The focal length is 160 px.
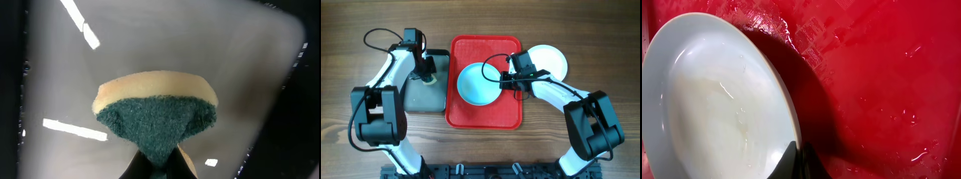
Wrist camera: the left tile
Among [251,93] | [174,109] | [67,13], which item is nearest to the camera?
[174,109]

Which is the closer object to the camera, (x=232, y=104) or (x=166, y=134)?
(x=166, y=134)

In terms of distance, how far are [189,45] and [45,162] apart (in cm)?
13.7

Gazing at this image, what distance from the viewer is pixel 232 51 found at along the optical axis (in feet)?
0.346

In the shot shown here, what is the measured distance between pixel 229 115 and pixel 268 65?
4.4 cm

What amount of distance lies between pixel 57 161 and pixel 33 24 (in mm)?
98

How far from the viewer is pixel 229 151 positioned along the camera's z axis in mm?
130

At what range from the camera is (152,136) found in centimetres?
6.7

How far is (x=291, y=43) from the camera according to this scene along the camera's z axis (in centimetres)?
10.6

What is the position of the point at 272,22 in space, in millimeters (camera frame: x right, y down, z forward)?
(71, -43, 101)

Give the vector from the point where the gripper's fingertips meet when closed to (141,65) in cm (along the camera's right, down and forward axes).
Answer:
(-1.1, -4.9, 1.0)

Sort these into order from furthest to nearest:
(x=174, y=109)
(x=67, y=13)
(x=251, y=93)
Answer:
(x=251, y=93)
(x=67, y=13)
(x=174, y=109)

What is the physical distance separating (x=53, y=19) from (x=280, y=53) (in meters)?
0.145

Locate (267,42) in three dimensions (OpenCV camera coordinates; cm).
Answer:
(7.1, -3.1, 10.5)

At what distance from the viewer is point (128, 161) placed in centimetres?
12.7

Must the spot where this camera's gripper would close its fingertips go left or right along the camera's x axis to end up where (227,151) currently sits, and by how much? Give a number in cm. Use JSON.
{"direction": "right", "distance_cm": 5.6}

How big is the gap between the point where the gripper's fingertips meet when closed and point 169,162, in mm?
30

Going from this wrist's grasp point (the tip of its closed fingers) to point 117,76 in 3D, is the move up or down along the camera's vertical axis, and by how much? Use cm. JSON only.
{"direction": "up", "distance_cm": 4.2}

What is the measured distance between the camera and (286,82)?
0.114 m

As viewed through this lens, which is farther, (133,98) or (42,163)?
(42,163)

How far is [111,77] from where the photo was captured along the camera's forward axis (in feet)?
0.351

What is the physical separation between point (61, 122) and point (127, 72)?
60mm

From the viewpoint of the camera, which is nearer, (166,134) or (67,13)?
(166,134)

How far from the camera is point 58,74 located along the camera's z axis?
0.104 meters

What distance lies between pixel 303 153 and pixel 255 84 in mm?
49

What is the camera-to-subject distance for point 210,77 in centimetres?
11.0

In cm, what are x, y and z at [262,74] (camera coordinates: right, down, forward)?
(7.1, -1.1, 11.1)
